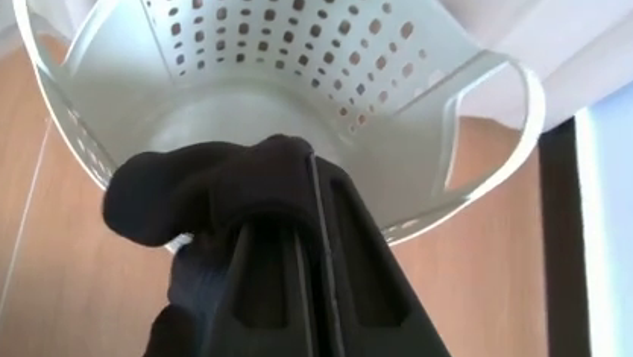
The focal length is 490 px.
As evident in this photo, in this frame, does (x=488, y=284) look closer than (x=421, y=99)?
No

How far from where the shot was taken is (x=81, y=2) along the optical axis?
643 millimetres

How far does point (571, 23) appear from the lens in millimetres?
623

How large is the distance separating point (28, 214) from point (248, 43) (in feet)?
1.362

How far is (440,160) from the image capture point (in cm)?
55.0

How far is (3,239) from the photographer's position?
0.674m

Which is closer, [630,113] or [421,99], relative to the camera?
[421,99]

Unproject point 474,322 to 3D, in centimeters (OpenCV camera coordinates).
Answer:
(24.6, 22.8, 79.8)

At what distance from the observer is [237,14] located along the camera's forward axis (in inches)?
26.25

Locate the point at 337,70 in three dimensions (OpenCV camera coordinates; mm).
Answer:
(29, -155, 728)

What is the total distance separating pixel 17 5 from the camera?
14.74 inches

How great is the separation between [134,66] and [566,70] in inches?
22.86

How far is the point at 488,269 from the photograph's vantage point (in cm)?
82.9

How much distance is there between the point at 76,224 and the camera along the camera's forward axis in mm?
706

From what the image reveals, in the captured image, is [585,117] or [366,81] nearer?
[366,81]

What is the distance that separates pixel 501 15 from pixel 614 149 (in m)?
0.289

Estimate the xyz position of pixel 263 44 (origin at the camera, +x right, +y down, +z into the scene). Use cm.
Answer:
(-7.9, -19.6, 72.9)

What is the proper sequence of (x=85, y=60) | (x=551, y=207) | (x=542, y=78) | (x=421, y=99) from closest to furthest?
1. (x=85, y=60)
2. (x=421, y=99)
3. (x=542, y=78)
4. (x=551, y=207)

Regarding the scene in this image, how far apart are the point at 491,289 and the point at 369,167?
11.63 inches

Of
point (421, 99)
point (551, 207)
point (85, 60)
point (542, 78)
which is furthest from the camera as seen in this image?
point (551, 207)

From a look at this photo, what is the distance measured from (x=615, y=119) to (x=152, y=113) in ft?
2.224

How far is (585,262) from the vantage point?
0.766 metres

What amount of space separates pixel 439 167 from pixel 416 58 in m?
0.148
